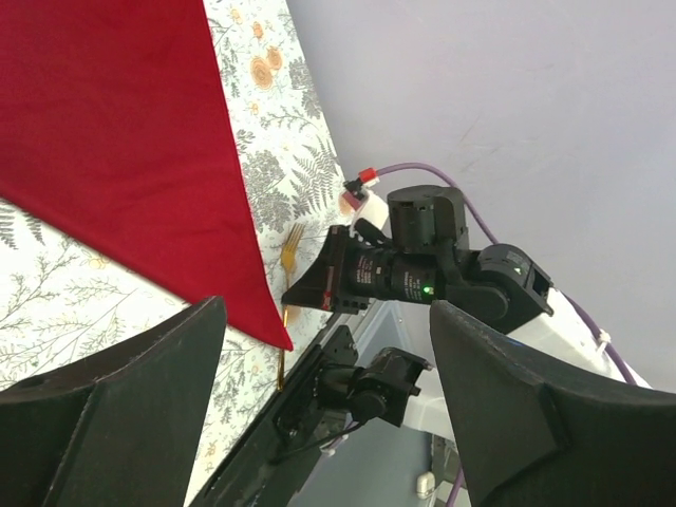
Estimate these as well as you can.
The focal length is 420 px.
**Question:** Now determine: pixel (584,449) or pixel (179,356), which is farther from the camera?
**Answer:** Pixel (179,356)

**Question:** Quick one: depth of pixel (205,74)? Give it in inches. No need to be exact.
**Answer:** About 18 in

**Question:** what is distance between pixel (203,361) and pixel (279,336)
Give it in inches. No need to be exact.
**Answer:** About 15 in

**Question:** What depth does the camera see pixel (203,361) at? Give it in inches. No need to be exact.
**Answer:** About 5 in

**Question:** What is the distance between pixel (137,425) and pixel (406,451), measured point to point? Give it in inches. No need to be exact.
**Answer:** About 33 in

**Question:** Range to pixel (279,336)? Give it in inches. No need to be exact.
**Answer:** About 20 in

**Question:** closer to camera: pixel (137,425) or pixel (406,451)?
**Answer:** Pixel (137,425)

